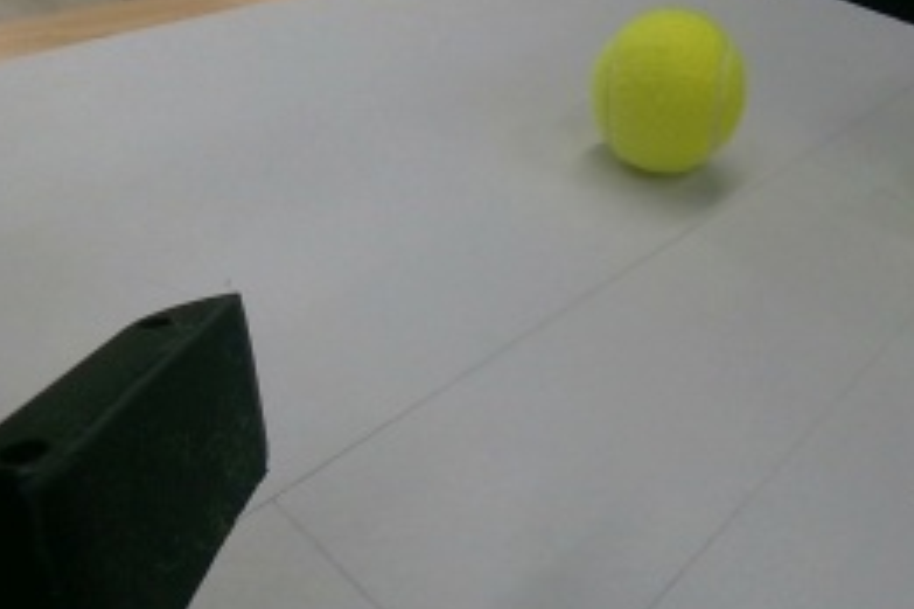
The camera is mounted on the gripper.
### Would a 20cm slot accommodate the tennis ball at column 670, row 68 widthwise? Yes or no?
yes

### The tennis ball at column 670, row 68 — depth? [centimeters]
29.9cm

